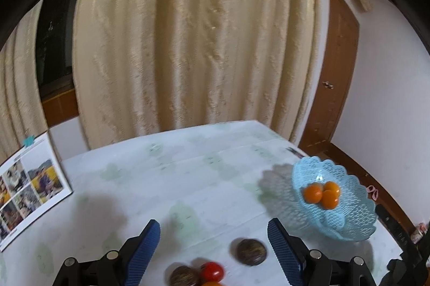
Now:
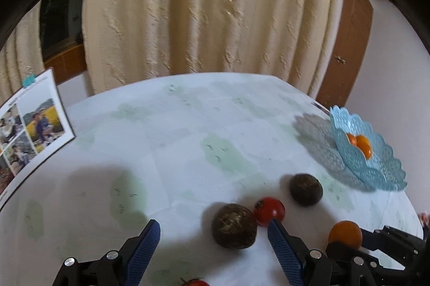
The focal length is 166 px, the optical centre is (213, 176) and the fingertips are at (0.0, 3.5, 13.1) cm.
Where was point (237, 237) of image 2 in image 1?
out of view
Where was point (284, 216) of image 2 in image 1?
[223, 276]
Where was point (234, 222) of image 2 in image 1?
[182, 280]
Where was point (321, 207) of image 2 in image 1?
[265, 266]
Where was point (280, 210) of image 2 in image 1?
[219, 272]
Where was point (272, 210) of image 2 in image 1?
[213, 272]
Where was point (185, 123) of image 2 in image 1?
[158, 190]
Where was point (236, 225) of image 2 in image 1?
[183, 282]
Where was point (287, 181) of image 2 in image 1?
[235, 246]
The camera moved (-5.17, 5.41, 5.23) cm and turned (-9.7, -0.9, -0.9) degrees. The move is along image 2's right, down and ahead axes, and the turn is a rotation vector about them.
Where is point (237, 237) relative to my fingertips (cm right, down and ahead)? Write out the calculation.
Same point in image 1: out of view, so can't triangulate
Estimated depth: about 12.1 cm
Right of the camera: about 1.8 cm
Down from the camera: about 4.7 cm
Offset = (right, down, depth) - fingertips = (1.8, 4.7, 12.1) - (0.0, 3.5, 13.1) = (1.8, 1.2, -1.0) cm
Between the fingers? yes
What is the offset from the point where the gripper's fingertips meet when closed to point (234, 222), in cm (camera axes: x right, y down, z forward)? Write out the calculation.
Same point in image 1: (182, 280)
Lens distortion: too large to triangulate
Estimated depth: about 12.8 cm
Right of the camera = (x - centre x) * depth / focal length = (234 - 213) * 12.8 / 166 = 1.6 cm
Down from the camera = (y - centre y) * depth / focal length = (222 - 176) * 12.8 / 166 = 3.5 cm
Offset = (right, down, depth) - fingertips = (1.6, 3.5, 12.8) - (0.0, 3.5, 13.1) = (1.6, 0.0, -0.3) cm
Between the fingers? yes
